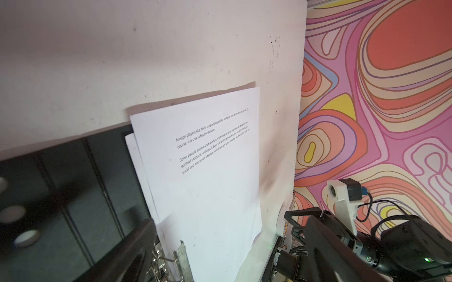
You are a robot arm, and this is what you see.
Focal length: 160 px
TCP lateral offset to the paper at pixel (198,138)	2.8 centimeters to the left
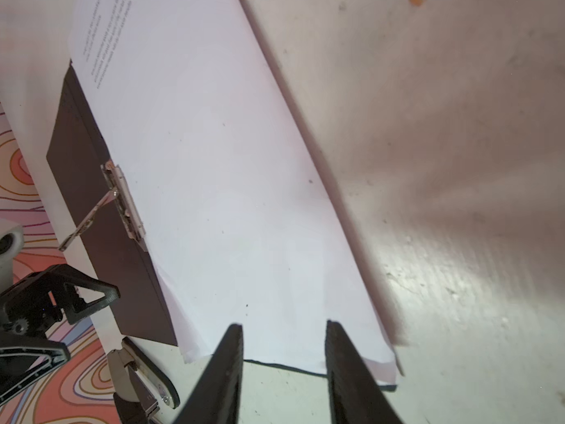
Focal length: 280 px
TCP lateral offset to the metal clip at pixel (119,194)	16.4 centimeters to the left
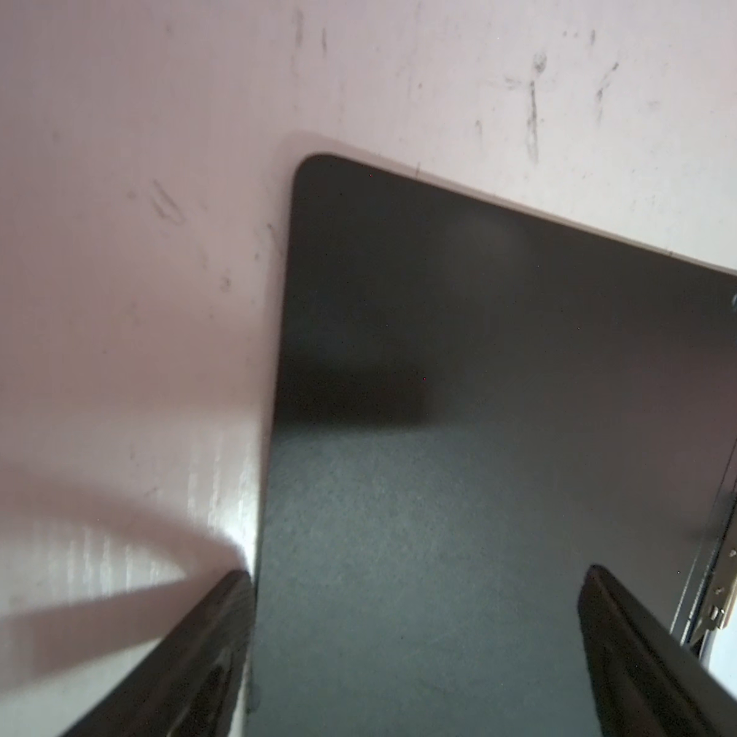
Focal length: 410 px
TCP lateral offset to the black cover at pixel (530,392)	3.9 centimeters to the right
